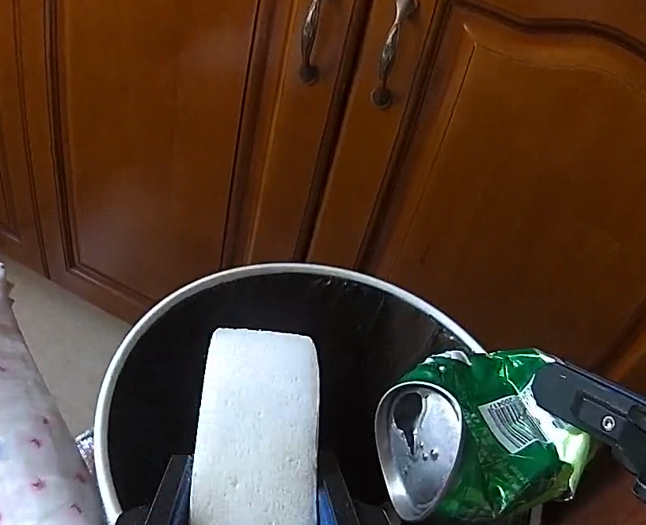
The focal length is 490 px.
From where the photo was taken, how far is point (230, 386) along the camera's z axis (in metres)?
0.107

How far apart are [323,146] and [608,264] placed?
29.5 cm

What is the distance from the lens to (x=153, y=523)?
0.078 m

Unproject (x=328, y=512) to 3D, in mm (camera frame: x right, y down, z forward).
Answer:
(2, 48, 87)

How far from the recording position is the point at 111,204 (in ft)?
2.021

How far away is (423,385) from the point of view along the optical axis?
165 mm

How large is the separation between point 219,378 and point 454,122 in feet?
1.198

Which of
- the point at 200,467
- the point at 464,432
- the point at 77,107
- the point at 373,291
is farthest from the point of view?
the point at 77,107

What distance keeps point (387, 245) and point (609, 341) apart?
260 millimetres

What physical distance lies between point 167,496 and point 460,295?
447mm

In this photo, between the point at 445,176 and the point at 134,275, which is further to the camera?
the point at 134,275

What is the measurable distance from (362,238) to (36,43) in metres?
0.476

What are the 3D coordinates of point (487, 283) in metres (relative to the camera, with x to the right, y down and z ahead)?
(0.166, 0.016, 0.476)

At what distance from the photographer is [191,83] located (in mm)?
474

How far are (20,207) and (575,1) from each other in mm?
801

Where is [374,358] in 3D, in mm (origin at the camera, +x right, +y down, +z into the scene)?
(30, 54, 279)

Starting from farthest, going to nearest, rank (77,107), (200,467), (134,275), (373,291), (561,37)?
(134,275) > (77,107) > (561,37) > (373,291) > (200,467)

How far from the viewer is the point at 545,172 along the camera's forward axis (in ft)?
1.307

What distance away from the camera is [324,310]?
26.6 centimetres

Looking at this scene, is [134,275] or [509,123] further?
[134,275]

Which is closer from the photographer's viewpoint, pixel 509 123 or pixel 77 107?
pixel 509 123

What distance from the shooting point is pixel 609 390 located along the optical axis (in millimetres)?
150

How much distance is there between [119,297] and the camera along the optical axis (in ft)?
2.369
